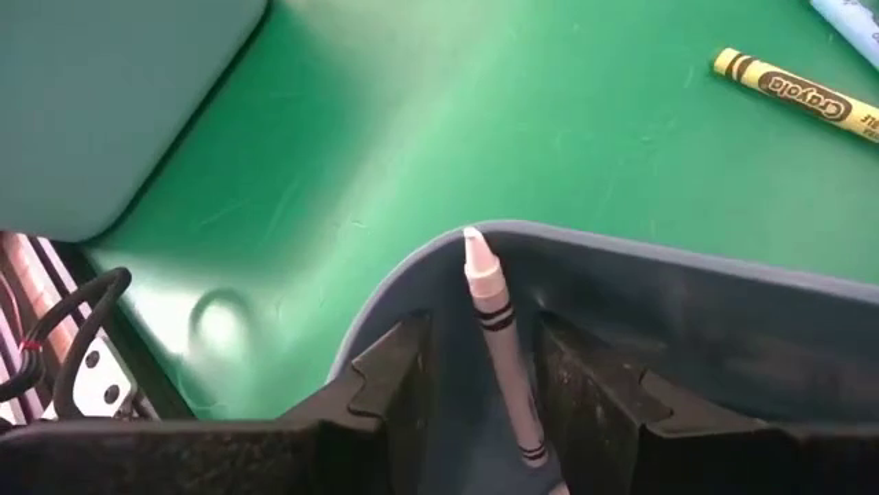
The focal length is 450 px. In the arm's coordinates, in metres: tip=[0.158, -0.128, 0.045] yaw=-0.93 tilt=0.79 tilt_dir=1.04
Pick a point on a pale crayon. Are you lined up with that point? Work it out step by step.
Pale crayon: at (491, 323)
Where the gripper would land, going straight down: (484, 329)
Error right in the picture ≈ 0.004 m
Error up in the picture ≈ 0.000 m
Picture right, in the arm's axes = (cos(yaw), sin(yaw)) = (cos(-0.93), sin(-0.93)) = (0.598, -0.802)
Picture up, in the arm's axes = (-sin(yaw), cos(yaw)) = (0.802, 0.598)
Move = error right * picture right + error up * picture up = 0.004 * (0.598, -0.802) + 0.000 * (0.802, 0.598) = (0.002, -0.003) m
Target = tip + move = (0.158, -0.128) + (0.002, -0.003) = (0.160, -0.131) m
Distance to move = sqrt(0.002^2 + (-0.003)^2) = 0.004 m
Lined up (within 0.02 m)? 0.004 < 0.02, so yes
